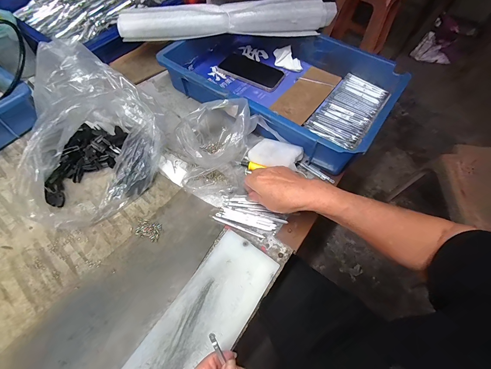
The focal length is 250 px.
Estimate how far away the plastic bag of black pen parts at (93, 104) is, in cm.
40.5
